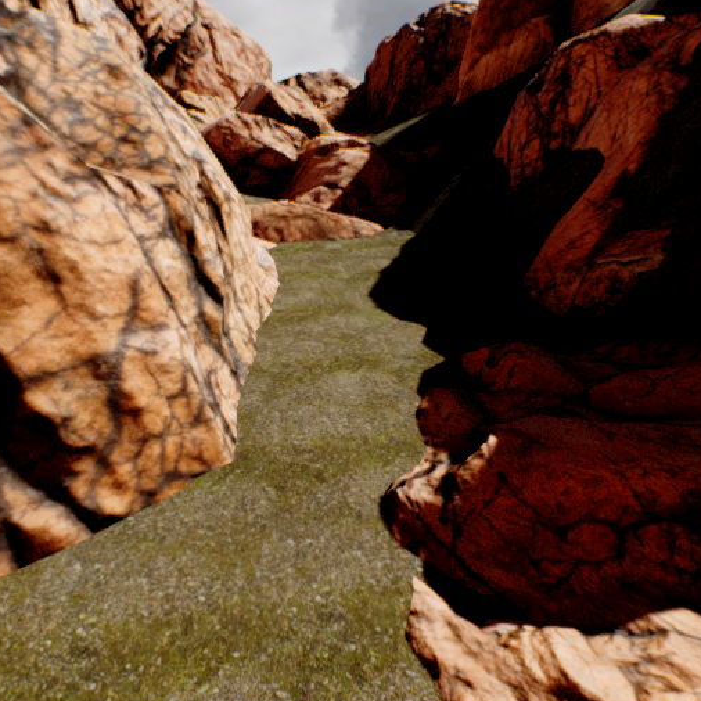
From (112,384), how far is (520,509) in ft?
20.8

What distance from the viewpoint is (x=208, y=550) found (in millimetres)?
6135

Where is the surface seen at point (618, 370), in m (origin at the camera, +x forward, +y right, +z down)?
(9.36, 5.35, 0.46)

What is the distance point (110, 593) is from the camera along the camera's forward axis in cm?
545

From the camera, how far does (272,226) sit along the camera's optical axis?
19.3 m

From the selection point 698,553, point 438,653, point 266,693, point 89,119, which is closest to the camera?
point 266,693

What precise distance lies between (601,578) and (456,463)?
241cm

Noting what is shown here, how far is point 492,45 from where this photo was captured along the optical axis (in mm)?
29275

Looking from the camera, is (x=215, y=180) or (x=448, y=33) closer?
(x=215, y=180)

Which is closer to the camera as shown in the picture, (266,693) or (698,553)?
(266,693)

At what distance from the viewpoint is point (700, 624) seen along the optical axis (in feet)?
18.2

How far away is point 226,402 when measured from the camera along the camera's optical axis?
27.9ft

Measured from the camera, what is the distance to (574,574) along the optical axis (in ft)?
19.6

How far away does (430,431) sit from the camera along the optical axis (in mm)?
8646

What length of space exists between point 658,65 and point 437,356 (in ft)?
32.3

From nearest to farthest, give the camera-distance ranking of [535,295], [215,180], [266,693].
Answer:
[266,693] → [215,180] → [535,295]

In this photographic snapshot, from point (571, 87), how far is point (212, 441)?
15399 millimetres

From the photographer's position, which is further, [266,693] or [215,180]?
[215,180]

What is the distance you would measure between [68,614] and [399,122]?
49595 mm

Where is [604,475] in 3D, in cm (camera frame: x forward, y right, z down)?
(629, 348, 176)

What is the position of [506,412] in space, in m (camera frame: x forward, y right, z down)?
(8.87, 3.02, 1.25)

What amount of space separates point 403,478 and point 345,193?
1938 centimetres

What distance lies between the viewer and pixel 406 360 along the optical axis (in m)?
11.1
